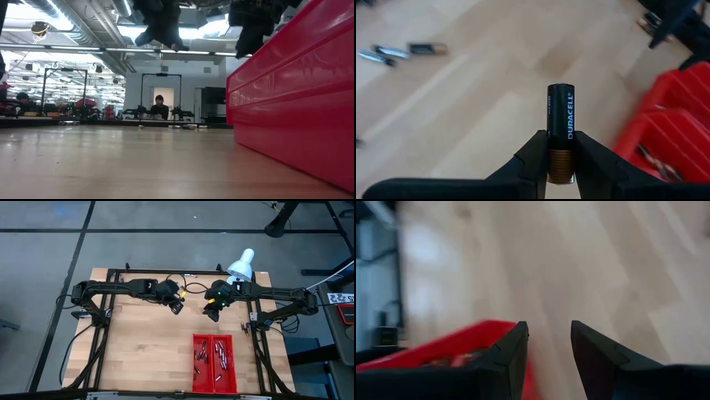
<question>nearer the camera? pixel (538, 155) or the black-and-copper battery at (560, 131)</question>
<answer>Pixel (538, 155)</answer>
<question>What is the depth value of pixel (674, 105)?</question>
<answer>Approx. 39.3cm</answer>
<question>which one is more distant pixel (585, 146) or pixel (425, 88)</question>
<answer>Pixel (425, 88)</answer>
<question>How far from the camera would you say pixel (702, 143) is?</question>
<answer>Approx. 28.2cm</answer>
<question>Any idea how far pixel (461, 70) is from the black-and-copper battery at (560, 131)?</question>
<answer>Approx. 25.1cm</answer>
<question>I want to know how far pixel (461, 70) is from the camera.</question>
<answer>Approx. 31.1cm</answer>
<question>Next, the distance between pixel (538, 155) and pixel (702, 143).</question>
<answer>Approx. 31.7cm</answer>
